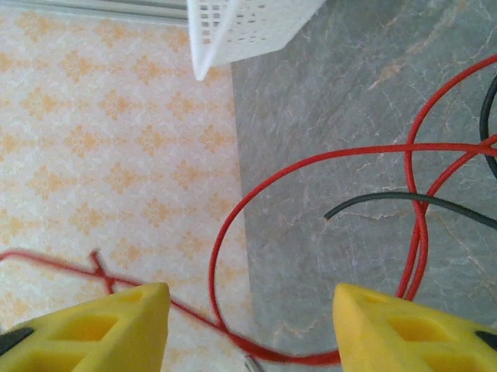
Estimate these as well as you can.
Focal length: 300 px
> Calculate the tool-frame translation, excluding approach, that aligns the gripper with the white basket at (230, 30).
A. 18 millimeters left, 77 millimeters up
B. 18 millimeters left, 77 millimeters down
A. 18 millimeters left, 77 millimeters up
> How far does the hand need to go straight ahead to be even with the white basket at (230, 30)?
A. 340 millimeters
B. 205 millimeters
B. 205 millimeters
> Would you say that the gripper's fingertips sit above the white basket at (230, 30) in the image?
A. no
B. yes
A. no
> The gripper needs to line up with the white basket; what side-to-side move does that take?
18 millimeters left
